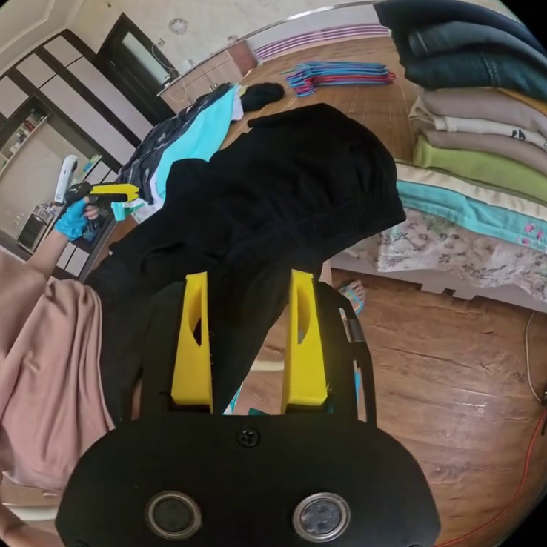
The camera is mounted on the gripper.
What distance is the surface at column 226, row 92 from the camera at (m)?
0.729

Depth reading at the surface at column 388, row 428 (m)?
0.611

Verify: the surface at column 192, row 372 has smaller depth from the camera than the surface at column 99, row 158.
Yes

